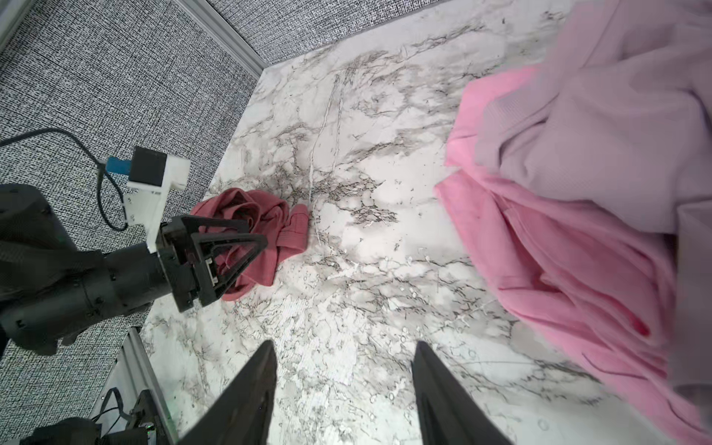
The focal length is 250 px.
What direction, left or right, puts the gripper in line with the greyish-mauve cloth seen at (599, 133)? Right
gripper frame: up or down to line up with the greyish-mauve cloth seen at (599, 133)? Up
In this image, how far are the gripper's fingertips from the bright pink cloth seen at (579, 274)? 15.2 centimeters
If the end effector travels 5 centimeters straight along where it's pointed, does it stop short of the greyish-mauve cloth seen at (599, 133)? Yes
